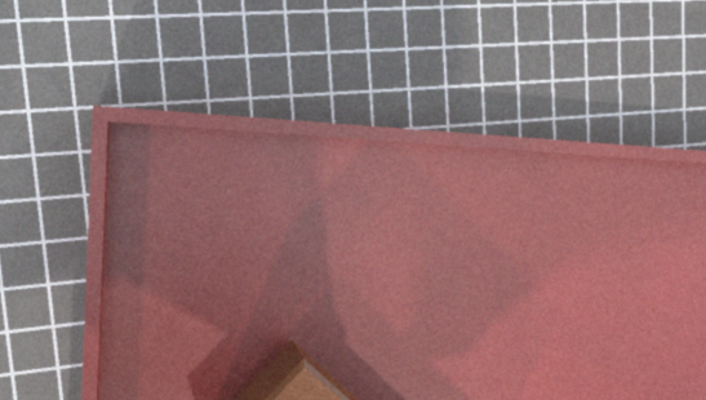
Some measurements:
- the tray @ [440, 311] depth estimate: 7.4 in
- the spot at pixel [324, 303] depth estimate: 7.2 in
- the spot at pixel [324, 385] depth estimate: 6.5 in
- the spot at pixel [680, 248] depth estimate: 8.0 in
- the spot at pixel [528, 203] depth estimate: 7.5 in
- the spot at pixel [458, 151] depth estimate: 7.3 in
